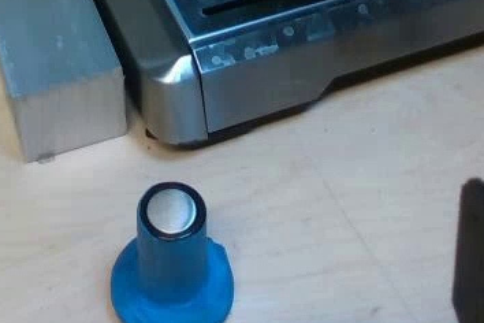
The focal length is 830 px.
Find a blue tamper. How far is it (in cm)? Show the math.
Position in the image: (171, 273)
Edges: (125, 247), (233, 291)
Span in the image = sqrt((233 - 125)^2 + (291 - 247)^2) = 117 px
Real span: about 4.7 cm
Depth = focal length * real span / span in the image = 830 * 4.7 / 117 = 33.3 cm
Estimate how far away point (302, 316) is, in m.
0.341
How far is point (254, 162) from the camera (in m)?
0.390
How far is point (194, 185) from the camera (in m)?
0.383
